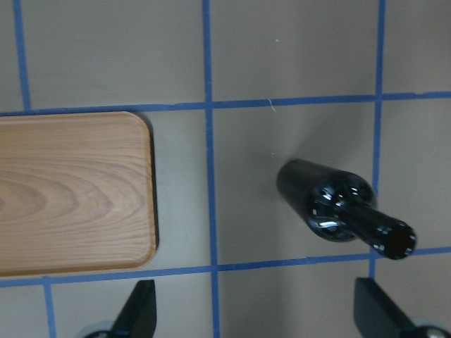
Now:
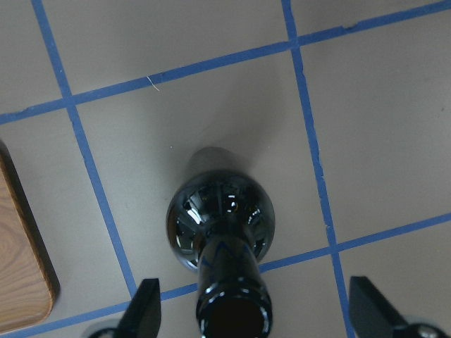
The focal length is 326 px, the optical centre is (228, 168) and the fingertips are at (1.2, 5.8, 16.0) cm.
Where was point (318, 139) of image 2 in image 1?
[379, 169]
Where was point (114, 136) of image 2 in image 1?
[233, 137]
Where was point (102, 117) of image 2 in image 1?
[229, 121]
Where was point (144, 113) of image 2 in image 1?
[260, 124]
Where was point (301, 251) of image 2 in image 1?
[347, 252]
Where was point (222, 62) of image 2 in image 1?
[325, 100]
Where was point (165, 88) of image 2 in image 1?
[279, 110]
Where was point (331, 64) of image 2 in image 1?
[400, 117]
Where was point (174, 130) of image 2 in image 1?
[277, 141]
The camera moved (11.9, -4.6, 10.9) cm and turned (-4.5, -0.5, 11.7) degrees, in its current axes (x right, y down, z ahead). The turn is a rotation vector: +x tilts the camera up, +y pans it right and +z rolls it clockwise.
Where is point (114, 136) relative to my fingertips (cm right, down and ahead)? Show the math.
In image 1: (233, 137)
Lens distortion: small
With the camera's turn undone = (233, 137) rotated by (4.5, 0.5, -11.7) degrees = (227, 110)
Disparity in x = 227 - 114 = 113 px
Pixels from centre = 227 - 228 = -1 px
Depth = (focal length * move right - pixels from centre * move ahead) / disparity = (326 * 11.9 - (-1) * 10.9) / 113 = (3879.4 - (-10.9)) / 113 = 3890.3 / 113 = 34.4 cm
Right of the camera = (x - centre x) * depth / focal length = (114 - 228) * 34.4 / 326 = -12.0 cm
Down from the camera = (y - centre y) * depth / focal length = (136 - 168) * 34.4 / 326 = -3.4 cm
Offset = (right, down, depth) - fingertips = (-12.0, -3.4, 34.4) - (1.2, 5.8, 16.0) = (-13.2, -9.2, 18.4) cm
Between the fingers? no
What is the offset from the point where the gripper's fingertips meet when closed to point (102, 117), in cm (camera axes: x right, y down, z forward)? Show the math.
In image 1: (229, 121)
Lens distortion: small
With the camera's turn undone = (229, 121) rotated by (4.5, 0.5, -11.7) degrees = (220, 95)
Disparity in x = 220 - 102 = 118 px
Pixels from centre = 220 - 228 = -8 px
Depth = (focal length * move right - pixels from centre * move ahead) / disparity = (326 * 11.9 - (-8) * 10.9) / 118 = (3879.4 - (-87.2)) / 118 = 3966.6 / 118 = 33.6 cm
Right of the camera = (x - centre x) * depth / focal length = (102 - 228) * 33.6 / 326 = -13.0 cm
Down from the camera = (y - centre y) * depth / focal length = (117 - 168) * 33.6 / 326 = -5.3 cm
Offset = (right, down, depth) - fingertips = (-13.0, -5.3, 33.6) - (1.2, 5.8, 16.0) = (-14.2, -11.1, 17.6) cm
Between the fingers? no
